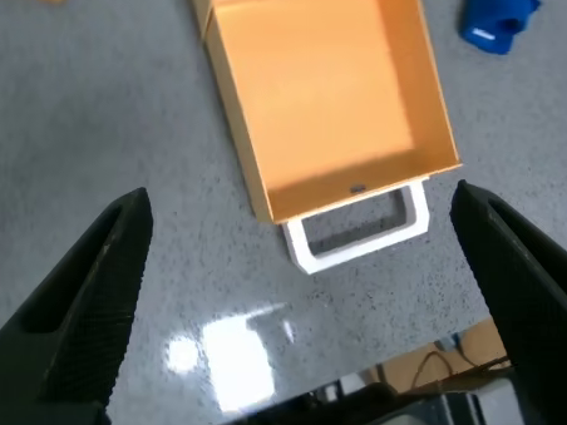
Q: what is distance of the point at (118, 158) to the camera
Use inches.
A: 13.8 in
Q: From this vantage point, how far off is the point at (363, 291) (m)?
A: 0.420 m
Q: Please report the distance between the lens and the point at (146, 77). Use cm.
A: 36.1 cm
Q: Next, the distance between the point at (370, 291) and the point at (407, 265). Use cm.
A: 5.1 cm
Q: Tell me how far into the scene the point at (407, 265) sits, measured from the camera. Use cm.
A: 43.7 cm
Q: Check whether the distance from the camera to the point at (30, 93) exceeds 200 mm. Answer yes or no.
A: Yes
